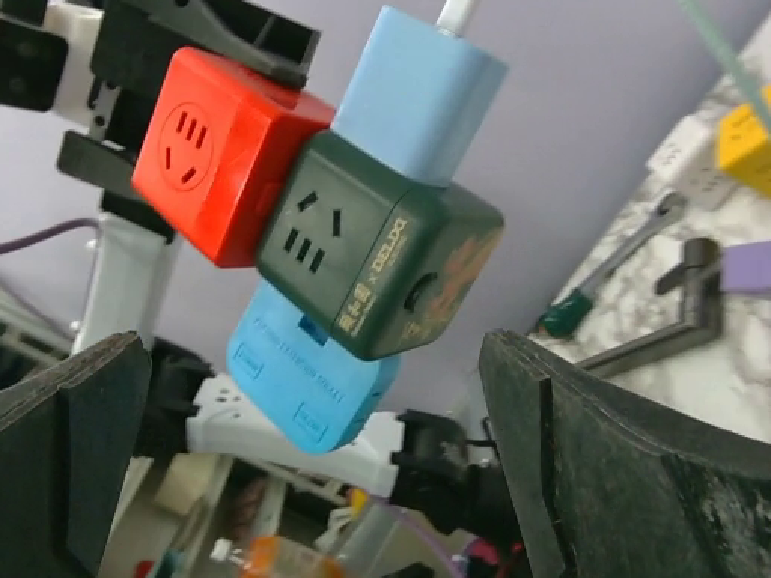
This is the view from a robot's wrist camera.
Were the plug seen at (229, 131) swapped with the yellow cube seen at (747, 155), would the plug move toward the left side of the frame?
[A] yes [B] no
B
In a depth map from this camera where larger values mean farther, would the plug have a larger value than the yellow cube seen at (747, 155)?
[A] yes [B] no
B
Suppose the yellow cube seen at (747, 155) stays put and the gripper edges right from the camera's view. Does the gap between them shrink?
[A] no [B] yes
B
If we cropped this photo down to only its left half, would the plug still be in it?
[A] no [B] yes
B
